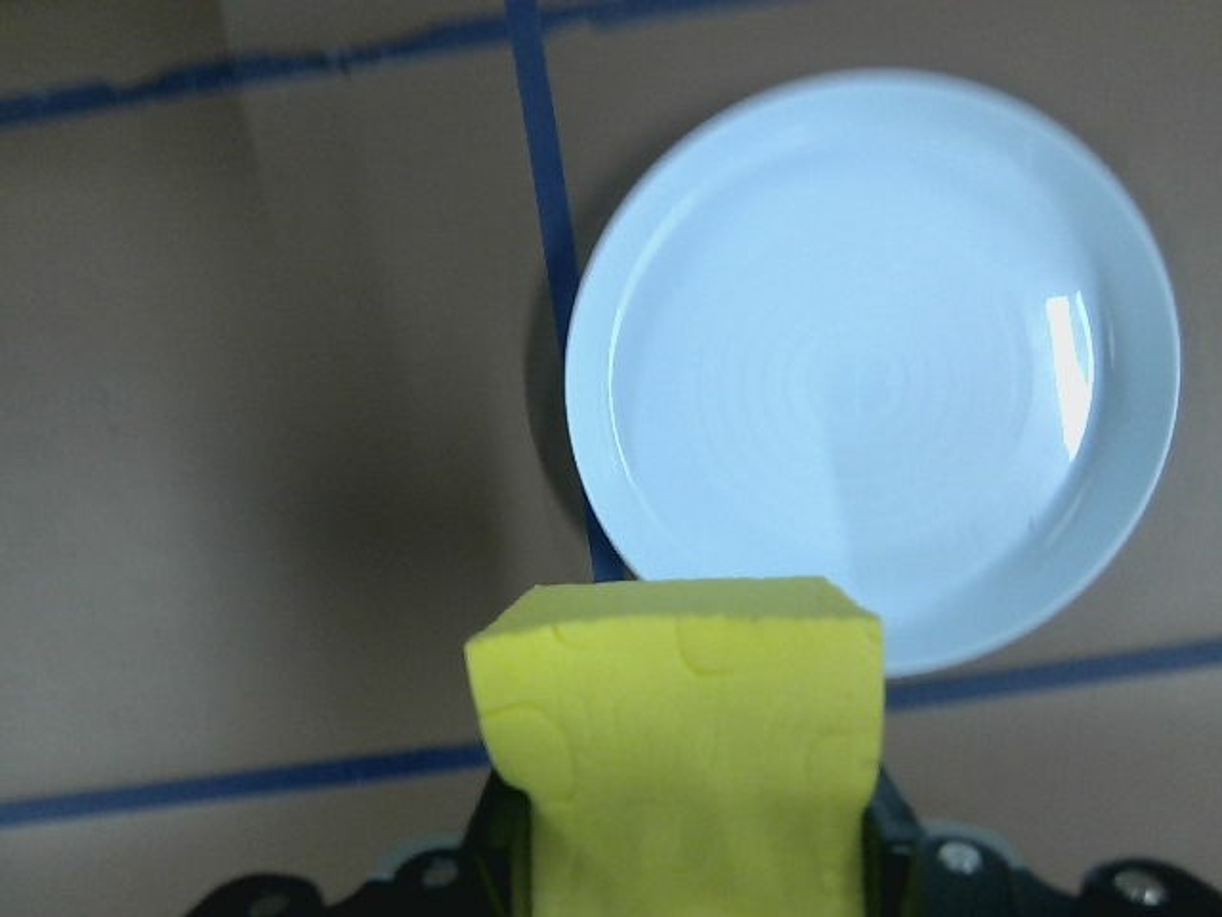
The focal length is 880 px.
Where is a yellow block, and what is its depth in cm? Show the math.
Location: (678, 738)
Edge pixels: (485, 747), (881, 747)
Size in the image = 881 - 485 = 396 px
Physical size ≈ 6.0 cm
Distance from the camera = focal length × physical size / size in the image = 880 × 6.0 / 396 = 13.3 cm
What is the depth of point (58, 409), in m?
0.29
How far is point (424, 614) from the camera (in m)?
0.30
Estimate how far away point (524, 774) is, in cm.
13.7
